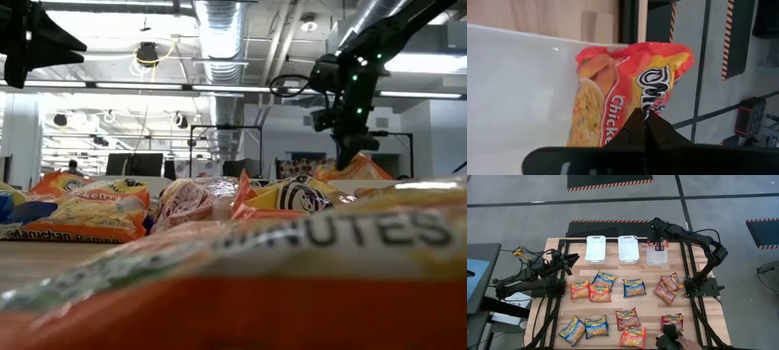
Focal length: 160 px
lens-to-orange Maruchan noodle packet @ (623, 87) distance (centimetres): 11
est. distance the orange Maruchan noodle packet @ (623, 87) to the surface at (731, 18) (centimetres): 199
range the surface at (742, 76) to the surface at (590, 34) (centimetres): 241
